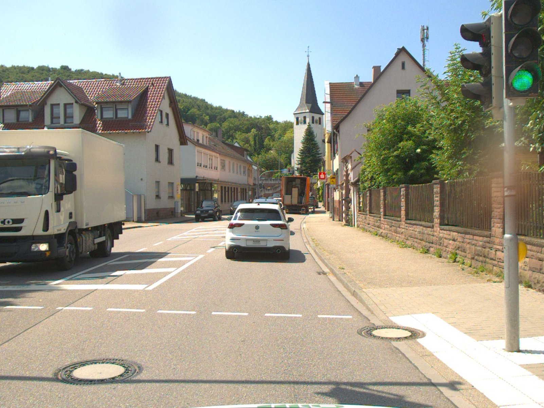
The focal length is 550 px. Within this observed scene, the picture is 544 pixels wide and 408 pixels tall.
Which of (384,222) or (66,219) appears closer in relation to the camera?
(66,219)

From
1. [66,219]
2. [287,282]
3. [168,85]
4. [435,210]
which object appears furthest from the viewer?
[168,85]

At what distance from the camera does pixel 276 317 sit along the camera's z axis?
7319mm

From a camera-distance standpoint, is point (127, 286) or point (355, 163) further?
point (355, 163)

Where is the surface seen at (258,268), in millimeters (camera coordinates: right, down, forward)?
(-304, 1423, 12640)

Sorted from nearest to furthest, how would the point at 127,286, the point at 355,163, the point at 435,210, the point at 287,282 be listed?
the point at 127,286 → the point at 287,282 → the point at 435,210 → the point at 355,163

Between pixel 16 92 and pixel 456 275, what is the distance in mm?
47898

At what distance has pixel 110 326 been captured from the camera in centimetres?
668

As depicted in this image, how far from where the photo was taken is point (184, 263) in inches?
528

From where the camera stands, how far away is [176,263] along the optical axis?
1333cm

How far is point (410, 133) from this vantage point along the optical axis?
843 inches

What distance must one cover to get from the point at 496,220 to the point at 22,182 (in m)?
10.3

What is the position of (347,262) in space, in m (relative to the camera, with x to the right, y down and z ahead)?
(1.80, 1.33, 13.12)

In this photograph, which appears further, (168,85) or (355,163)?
(168,85)

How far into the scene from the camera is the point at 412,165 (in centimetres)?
2154

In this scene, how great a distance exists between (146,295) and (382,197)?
45.6ft

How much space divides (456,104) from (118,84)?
131ft

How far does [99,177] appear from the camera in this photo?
1394 centimetres

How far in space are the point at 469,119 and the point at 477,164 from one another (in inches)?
40.0

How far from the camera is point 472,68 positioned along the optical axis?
19.0 feet

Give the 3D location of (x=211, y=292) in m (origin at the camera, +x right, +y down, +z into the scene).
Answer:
(-1.01, 1.42, 9.22)

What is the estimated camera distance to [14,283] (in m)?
10.1

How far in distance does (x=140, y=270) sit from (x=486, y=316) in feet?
24.4
